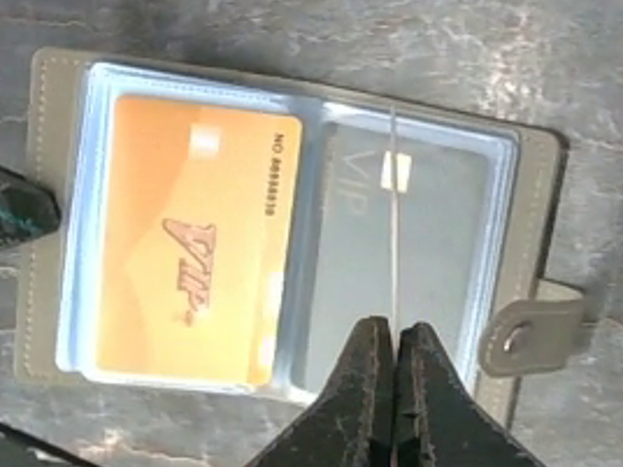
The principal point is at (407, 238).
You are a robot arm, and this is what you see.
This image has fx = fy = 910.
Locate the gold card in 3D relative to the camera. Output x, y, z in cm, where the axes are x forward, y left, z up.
(26.7, 6.0, 1.8)

